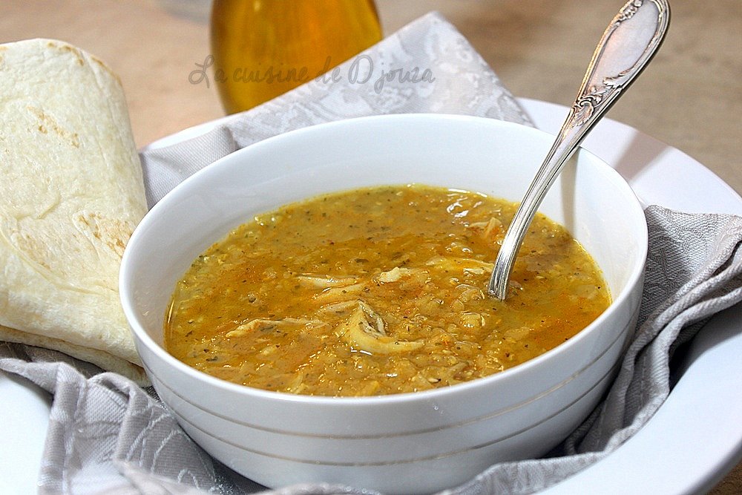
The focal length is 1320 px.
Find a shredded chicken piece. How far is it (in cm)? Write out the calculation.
Location: (269, 325)
Edge pixels: (226, 332), (326, 323)
Apparent span = √((326 - 226)² + (332 - 323)²) = 100 px
True span ≈ 2.8 cm
Depth = focal length × true span / apparent span = 1320 × 2.8 / 100 = 37.0 cm
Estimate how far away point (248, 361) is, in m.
0.353
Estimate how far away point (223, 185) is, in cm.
41.6
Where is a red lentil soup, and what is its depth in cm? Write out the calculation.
Location: (380, 296)
Edge pixels: (168, 311), (599, 277)
Apparent span = √((599 - 168)² + (311 - 277)²) = 432 px
True span ≈ 12.3 cm
Depth = focal length × true span / apparent span = 1320 × 12.3 / 432 = 37.6 cm
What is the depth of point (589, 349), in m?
0.326
